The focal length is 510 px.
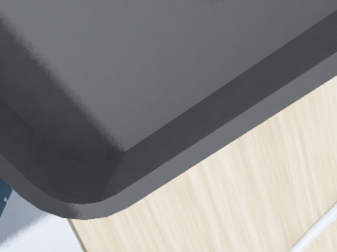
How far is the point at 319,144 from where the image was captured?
0.232m

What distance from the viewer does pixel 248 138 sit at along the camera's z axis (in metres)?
0.231

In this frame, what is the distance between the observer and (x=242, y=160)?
9.30 inches

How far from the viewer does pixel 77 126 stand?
222mm

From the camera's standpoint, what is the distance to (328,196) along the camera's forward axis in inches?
9.70

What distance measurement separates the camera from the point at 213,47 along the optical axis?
0.205m

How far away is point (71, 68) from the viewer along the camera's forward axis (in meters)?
0.208

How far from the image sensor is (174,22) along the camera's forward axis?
200 millimetres
